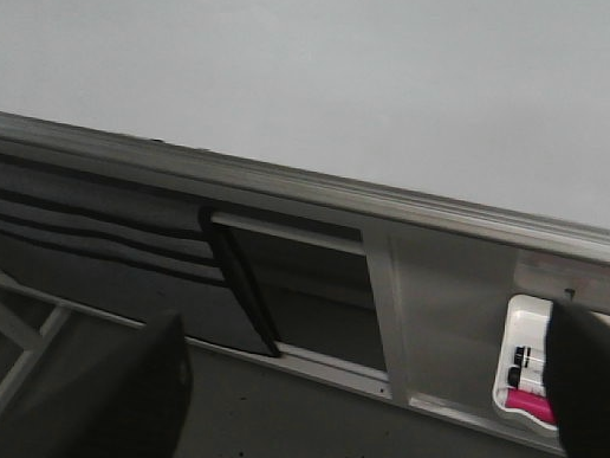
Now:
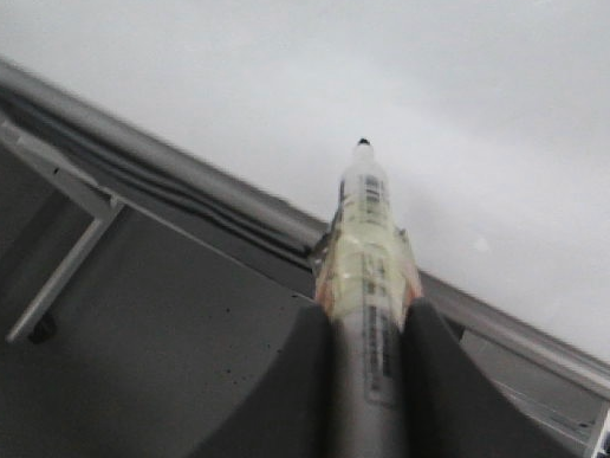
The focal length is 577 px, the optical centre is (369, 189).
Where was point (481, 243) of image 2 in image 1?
[324, 119]
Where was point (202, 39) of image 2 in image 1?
[71, 5]
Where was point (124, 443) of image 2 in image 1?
out of view
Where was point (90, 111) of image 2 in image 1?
out of view
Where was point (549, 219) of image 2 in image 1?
[367, 74]
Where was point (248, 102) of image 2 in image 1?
[115, 51]
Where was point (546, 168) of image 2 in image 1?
[352, 27]
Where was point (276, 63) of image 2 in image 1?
[132, 6]
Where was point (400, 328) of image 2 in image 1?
on the gripper
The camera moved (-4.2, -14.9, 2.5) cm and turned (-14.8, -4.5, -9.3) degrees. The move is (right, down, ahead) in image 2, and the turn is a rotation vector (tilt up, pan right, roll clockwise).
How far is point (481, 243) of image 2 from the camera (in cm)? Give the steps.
Same point in image 1: (324, 119)
Lens distortion: small
With the camera's turn undone = (324, 119) rotated by (14.8, 4.5, 9.3) degrees = (393, -43)
Parallax in y = -43 - 243 = -286 px
Pixels from centre = -43 - 189 = -232 px
Depth = (focal length * move down - pixels from centre * move ahead) / parallax = (577 * (-14.9) - (-232) * 2.5) / (-286) = (-8597.3 - (-580)) / (-286) = -8017.3 / (-286) = 28.0 cm
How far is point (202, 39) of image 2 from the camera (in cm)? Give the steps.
Same point in image 1: (71, 5)
Lens distortion: small
With the camera's turn undone = (71, 5) rotated by (14.8, 4.5, 9.3) degrees = (139, -217)
Parallax in y = -217 - 39 = -256 px
Pixels from centre = -217 - 189 = -406 px
Depth = (focal length * move down - pixels from centre * move ahead) / parallax = (577 * (-14.9) - (-406) * 2.5) / (-256) = (-8597.3 - (-1015)) / (-256) = -7582.3 / (-256) = 29.6 cm
